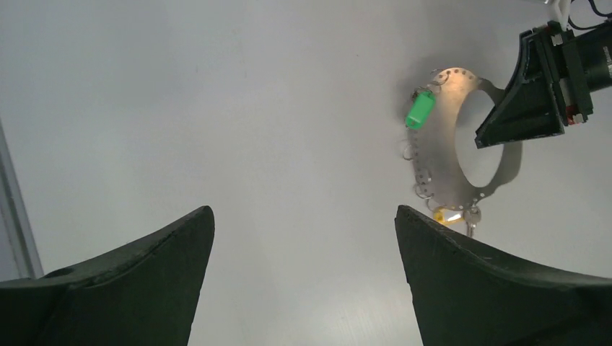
Estimate how far from the lens point (264, 185) is. Measure in inches.
About 15.3 inches.
I want to know how far point (434, 269) is from point (188, 137). Measure in inches.
About 13.8 inches.
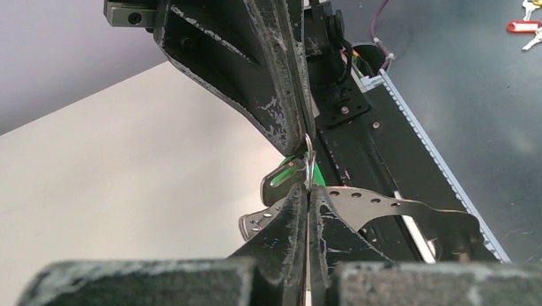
Estimate how far from the lens point (63, 208) is. Measure in inches.
About 26.2 inches.
I want to know how far point (409, 172) is from point (449, 7). Measure in inches.
About 12.9 inches.
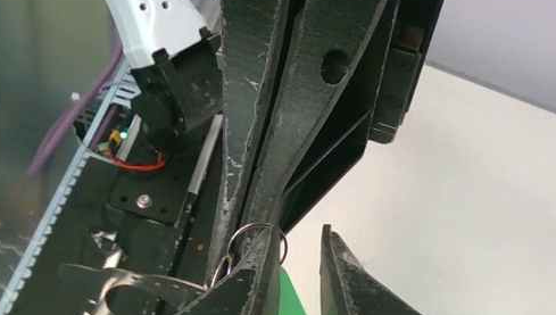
Estimate how far from the lens point (514, 299) is. Measure in inches.
About 21.7 inches.
I want to know how far point (314, 180) is from point (215, 68). Measure in inches.
About 11.1 inches.
